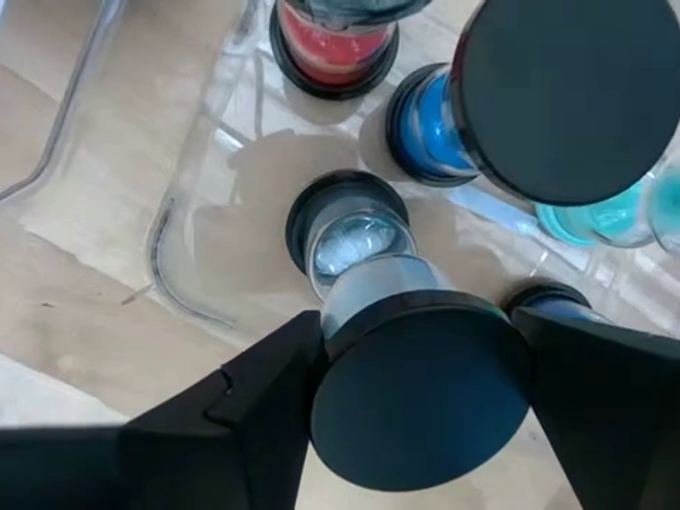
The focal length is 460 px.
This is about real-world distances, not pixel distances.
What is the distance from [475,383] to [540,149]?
0.155 feet

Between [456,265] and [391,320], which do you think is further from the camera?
[456,265]

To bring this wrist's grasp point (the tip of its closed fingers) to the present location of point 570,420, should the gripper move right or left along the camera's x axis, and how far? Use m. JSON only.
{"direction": "right", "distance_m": 0.021}

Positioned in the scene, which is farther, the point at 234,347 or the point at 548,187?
the point at 234,347

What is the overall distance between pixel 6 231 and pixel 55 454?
7.08 inches

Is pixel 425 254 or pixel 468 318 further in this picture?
pixel 425 254

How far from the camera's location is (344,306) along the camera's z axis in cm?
10.1

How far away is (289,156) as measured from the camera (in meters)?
0.18

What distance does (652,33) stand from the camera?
0.08 m

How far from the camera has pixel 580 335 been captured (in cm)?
7.7

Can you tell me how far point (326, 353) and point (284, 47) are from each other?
0.13m

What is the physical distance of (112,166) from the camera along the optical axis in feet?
0.59

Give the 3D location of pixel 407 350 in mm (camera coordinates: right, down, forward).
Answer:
(13, 18, 86)

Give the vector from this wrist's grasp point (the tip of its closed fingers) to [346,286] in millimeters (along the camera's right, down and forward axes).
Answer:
(-18, -11, 2)

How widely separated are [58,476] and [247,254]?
0.15 metres

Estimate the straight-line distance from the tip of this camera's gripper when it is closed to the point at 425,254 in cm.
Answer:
8.8

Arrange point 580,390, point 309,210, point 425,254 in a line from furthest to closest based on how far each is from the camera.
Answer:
point 425,254
point 309,210
point 580,390

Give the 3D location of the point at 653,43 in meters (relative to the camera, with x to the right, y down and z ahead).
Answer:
(0.059, -0.040, 0.082)

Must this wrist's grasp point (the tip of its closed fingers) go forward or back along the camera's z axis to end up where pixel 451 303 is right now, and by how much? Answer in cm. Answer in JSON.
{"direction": "back", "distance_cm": 2.3}

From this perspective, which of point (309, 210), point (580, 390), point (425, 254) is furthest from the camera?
point (425, 254)

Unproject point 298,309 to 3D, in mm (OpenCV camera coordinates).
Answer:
(-17, 23, 194)

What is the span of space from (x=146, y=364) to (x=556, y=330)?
165mm

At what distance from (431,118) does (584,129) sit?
70 mm

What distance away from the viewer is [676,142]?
0.625 feet

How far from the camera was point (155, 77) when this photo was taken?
17.6cm

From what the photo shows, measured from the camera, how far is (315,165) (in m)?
0.18

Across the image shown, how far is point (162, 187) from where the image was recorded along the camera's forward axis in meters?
0.18
